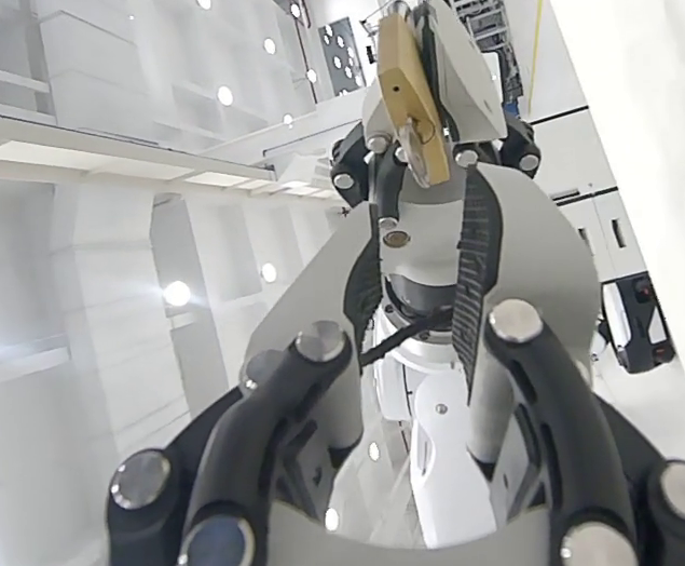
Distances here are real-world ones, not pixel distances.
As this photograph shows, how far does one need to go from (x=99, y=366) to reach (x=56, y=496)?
0.740 metres

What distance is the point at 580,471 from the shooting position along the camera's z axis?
6.7 cm

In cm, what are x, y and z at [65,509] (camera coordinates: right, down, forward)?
(-157.0, 128.0, 319.7)

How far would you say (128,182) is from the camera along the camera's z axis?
3.797 meters

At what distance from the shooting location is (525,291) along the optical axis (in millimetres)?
99

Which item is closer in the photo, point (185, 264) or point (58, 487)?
point (58, 487)

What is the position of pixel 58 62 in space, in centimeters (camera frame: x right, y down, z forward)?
(-182.7, -141.4, 324.8)

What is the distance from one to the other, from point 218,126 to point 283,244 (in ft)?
4.810

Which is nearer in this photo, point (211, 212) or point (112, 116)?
point (112, 116)

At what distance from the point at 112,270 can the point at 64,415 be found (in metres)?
0.932

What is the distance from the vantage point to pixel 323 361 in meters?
0.085

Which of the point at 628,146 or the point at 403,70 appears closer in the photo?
the point at 403,70

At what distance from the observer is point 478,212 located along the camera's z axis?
0.378 feet

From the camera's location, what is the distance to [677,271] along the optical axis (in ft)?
1.320

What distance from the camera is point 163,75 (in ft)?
13.566

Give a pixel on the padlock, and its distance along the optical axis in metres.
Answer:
(407,88), 0.151 metres

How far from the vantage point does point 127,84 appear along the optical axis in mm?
3688

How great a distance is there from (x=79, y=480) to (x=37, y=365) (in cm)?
73.7
